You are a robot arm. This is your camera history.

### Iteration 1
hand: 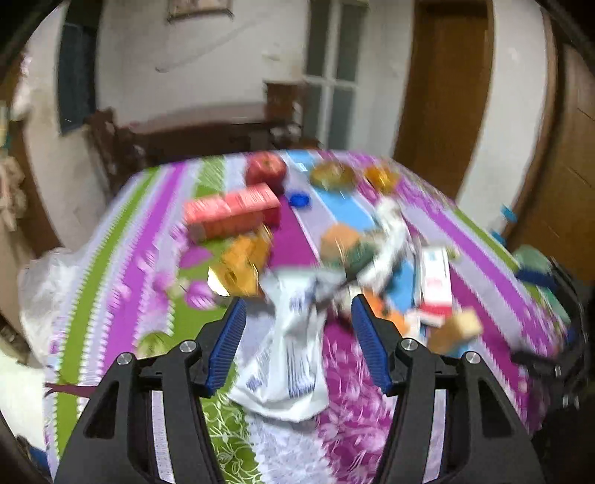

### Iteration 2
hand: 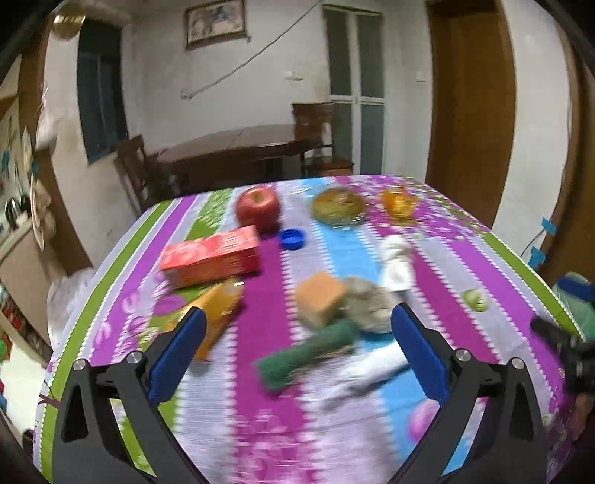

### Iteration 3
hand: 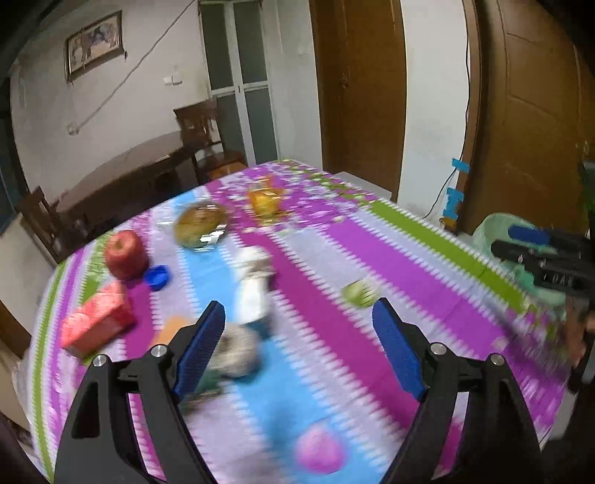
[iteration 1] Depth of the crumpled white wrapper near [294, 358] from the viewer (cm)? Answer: Estimated at 16.0 centimeters.
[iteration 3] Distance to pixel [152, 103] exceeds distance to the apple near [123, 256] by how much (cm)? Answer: Just about 120.3 centimeters.
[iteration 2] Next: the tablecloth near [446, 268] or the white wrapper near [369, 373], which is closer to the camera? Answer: The white wrapper is closer to the camera.
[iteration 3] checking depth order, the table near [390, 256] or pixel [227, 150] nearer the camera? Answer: Should be the table near [390, 256].
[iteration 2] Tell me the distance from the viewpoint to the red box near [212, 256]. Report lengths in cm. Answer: Close to 26.9 centimeters.
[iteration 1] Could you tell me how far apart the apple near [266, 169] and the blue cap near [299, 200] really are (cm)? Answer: I'd say 8.0 centimeters.
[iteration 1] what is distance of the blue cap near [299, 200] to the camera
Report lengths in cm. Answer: Roughly 39.2 centimeters from the viewpoint.
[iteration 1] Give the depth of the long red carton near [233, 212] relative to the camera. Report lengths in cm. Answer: I'd say 29.7 centimeters.
